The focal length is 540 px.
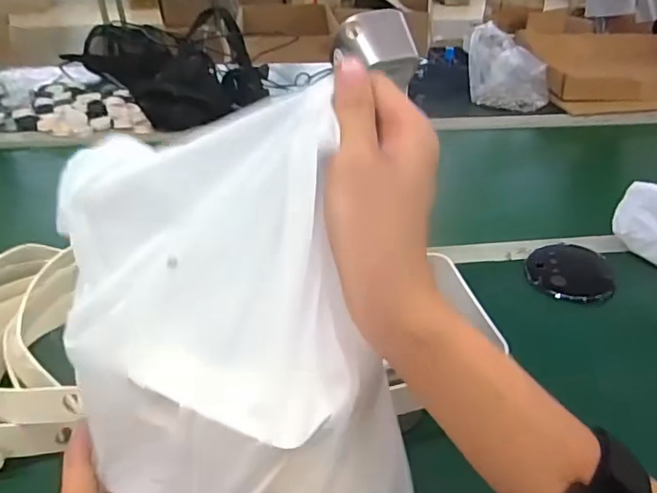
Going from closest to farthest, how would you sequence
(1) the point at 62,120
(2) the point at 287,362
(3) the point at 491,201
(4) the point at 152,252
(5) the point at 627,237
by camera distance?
(2) the point at 287,362, (4) the point at 152,252, (5) the point at 627,237, (1) the point at 62,120, (3) the point at 491,201

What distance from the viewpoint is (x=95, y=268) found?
28.2cm

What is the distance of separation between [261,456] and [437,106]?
43.40 inches

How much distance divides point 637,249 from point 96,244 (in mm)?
598

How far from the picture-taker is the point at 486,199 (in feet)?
3.789

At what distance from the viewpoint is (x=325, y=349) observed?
25.6cm

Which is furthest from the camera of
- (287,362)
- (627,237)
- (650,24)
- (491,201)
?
(650,24)

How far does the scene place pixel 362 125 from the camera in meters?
0.255

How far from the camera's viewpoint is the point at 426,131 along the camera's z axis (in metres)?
0.265

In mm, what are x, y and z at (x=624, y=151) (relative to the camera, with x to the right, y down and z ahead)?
(992, -319, 1716)

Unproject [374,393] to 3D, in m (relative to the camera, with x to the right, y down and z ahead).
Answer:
(0.025, 0.078, 0.285)

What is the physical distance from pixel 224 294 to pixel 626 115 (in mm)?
1051

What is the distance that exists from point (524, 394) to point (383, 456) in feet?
0.287

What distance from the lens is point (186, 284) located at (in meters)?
0.269

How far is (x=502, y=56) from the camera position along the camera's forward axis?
3.594 ft

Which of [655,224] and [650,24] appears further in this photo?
[650,24]

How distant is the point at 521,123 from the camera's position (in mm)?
1084

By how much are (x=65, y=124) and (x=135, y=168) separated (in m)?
0.830

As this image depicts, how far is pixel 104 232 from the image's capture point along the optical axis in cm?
28.0

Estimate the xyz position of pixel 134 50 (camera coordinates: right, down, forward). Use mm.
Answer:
(-420, -430, 1224)

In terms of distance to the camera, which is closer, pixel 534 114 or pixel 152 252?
pixel 152 252

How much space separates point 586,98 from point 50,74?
1.167 m

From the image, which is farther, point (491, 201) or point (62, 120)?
point (491, 201)
